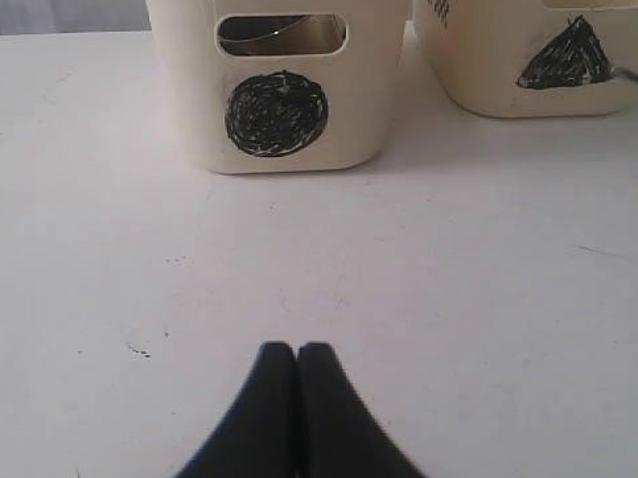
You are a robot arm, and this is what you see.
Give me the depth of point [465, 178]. Approximately 461 mm.
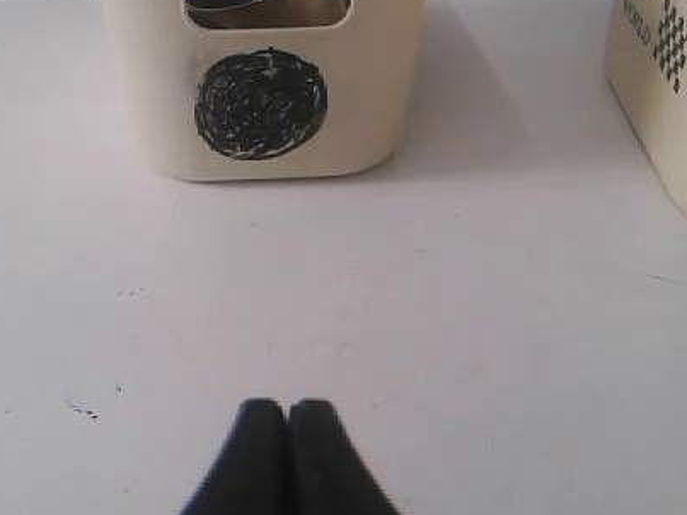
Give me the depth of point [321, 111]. Approximately 425 mm.
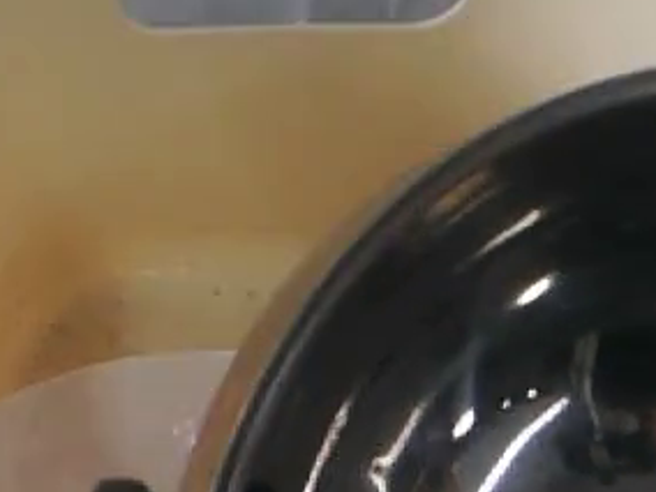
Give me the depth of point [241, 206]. Approximately 311 mm.
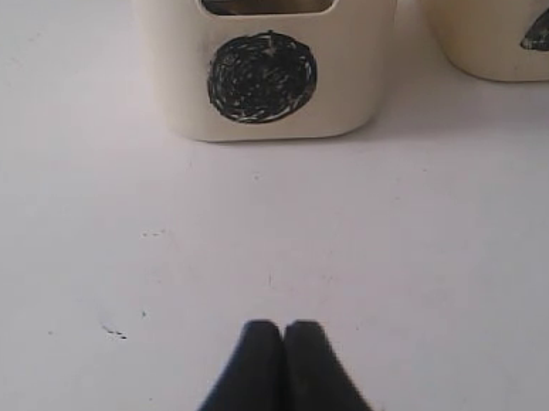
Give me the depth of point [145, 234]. Approximately 387 mm.
